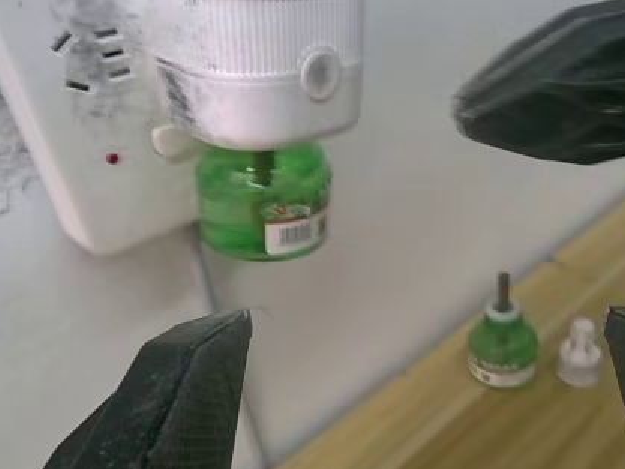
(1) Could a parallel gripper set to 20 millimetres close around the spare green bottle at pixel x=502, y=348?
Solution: No.
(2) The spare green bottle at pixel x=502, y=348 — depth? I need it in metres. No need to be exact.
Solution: It's about 0.37 metres away.
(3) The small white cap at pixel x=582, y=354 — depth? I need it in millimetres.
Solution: Roughly 367 millimetres.
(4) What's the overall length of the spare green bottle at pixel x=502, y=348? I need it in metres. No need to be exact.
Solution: I'd put the spare green bottle at pixel x=502, y=348 at 0.07 metres.
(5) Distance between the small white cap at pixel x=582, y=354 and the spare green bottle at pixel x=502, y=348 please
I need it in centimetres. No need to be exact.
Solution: Best guess: 5 centimetres.
